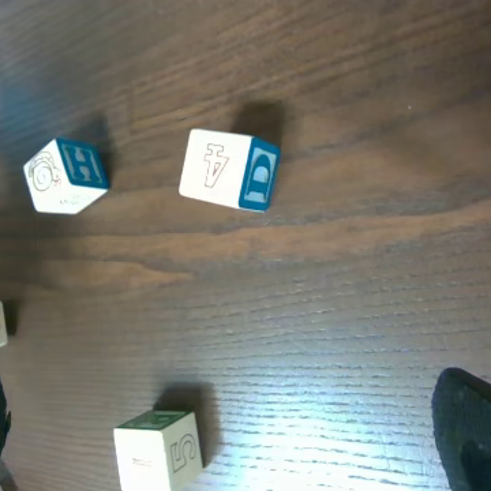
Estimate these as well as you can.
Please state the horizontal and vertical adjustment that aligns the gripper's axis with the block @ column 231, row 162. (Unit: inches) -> 0.3in to the right, then 1.0in up
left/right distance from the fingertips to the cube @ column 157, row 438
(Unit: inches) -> 1.0in to the left
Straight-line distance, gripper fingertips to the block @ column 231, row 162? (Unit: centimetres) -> 11.0cm
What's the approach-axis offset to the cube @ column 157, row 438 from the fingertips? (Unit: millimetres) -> 74mm
